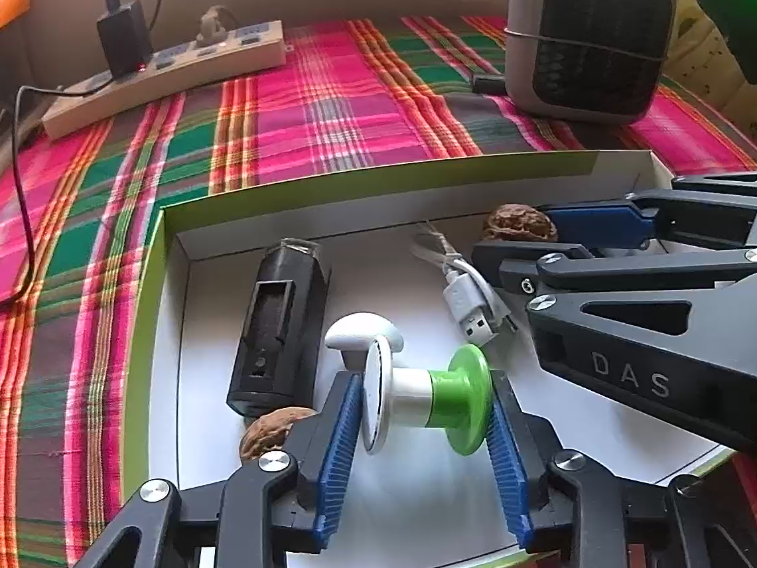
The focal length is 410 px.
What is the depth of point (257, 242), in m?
0.171
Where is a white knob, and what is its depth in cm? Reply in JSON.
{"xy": [351, 335], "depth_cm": 12.9}
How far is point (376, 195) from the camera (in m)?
0.171
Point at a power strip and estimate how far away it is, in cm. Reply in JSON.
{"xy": [255, 47], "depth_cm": 29.0}
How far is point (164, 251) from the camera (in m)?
0.143
